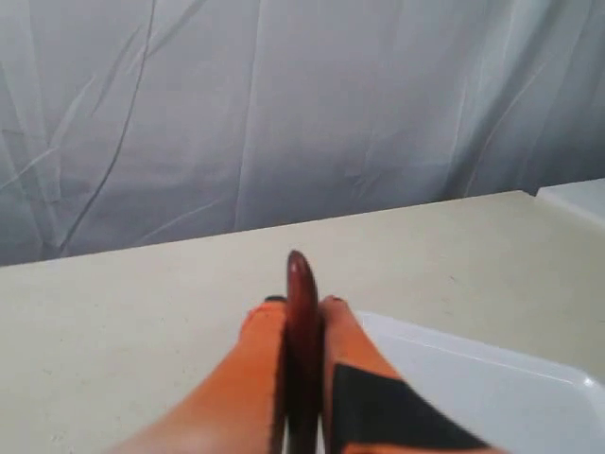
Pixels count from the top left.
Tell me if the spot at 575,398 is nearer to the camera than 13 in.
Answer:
No
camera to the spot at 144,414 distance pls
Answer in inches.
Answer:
13.5 in
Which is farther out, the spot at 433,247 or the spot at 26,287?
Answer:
The spot at 433,247
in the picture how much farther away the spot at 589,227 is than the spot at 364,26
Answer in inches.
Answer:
6.4 in
